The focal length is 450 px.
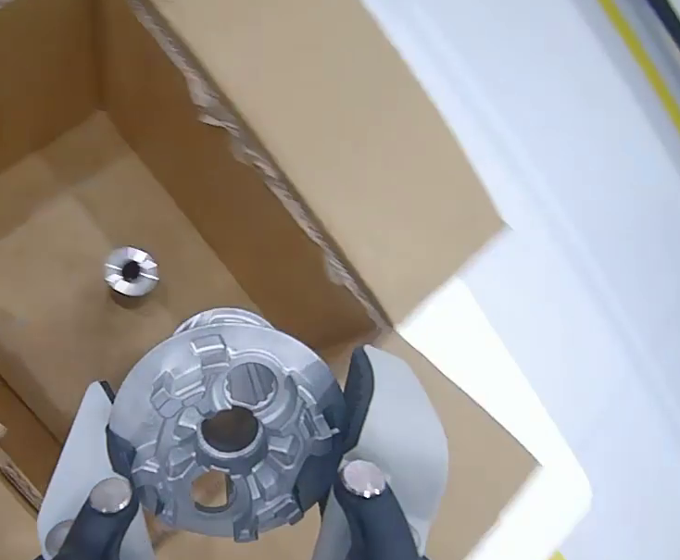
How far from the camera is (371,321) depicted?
0.309 m

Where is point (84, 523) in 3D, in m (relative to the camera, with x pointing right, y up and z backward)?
(-0.048, -0.046, -0.071)

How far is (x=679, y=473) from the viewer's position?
5.338 ft

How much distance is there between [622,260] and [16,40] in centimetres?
183.8

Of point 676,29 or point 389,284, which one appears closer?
point 389,284

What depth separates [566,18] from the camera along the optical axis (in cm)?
184.8

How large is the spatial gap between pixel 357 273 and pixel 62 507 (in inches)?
9.63

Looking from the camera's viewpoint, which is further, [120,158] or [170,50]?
[120,158]

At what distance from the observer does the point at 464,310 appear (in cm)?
53.3

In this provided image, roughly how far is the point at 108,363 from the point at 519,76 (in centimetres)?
169.3

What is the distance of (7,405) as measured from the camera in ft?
0.898

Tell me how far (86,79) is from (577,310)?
61.40 inches

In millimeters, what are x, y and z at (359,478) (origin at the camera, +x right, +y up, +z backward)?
(4, -39, -84)

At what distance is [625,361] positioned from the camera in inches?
63.43

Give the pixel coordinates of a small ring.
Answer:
(132, 272)

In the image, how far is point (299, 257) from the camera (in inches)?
12.92

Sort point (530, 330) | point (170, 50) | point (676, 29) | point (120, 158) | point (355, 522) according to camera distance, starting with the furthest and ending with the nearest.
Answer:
point (676, 29), point (530, 330), point (120, 158), point (170, 50), point (355, 522)

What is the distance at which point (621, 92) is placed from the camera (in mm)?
1889
